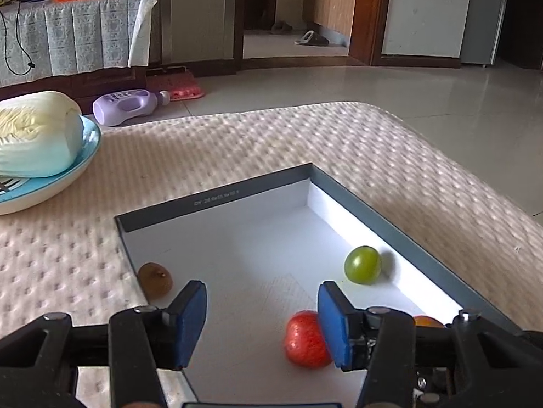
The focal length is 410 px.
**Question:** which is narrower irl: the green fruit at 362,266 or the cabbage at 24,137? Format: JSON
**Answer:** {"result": "green fruit"}

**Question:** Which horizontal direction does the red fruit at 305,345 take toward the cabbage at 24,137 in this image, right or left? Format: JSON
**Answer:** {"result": "left"}

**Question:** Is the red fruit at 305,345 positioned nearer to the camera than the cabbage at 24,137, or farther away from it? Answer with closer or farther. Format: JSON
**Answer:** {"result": "closer"}

